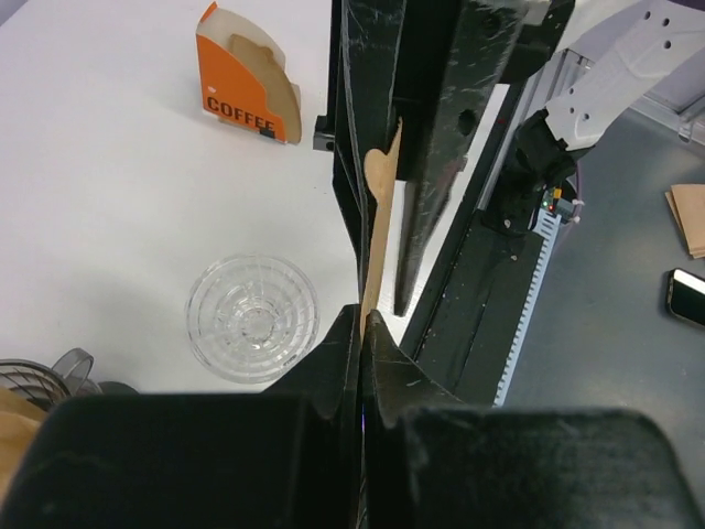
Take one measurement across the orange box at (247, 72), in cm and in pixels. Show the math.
True size: about 10.9 cm
Opposite edges: (201, 78), (284, 69)
Apparent size = sqrt((284 - 201)^2 + (78 - 69)^2) = 83 px
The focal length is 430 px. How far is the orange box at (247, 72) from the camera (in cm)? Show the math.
Distance from the camera = focal length * true size / apparent size = 430 * 10.9 / 83 = 56.5 cm
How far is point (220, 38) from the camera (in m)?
0.513
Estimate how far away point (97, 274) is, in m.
0.530
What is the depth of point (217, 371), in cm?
33.1
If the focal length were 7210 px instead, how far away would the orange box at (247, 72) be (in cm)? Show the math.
Distance from the camera = focal length * true size / apparent size = 7210 * 10.9 / 83 = 946.9 cm
